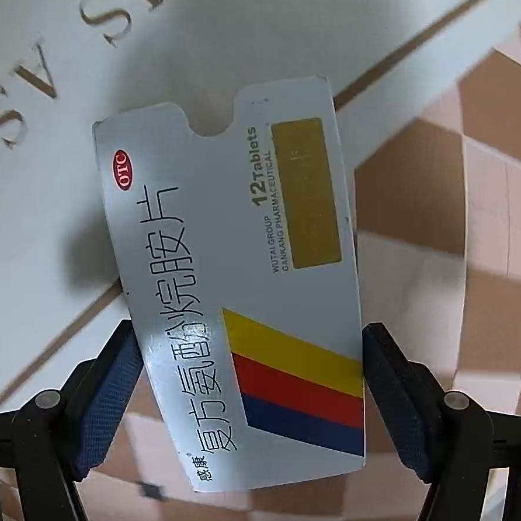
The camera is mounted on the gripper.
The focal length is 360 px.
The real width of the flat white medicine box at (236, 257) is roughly 0.062 m.
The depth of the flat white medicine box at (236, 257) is 0.090 m.
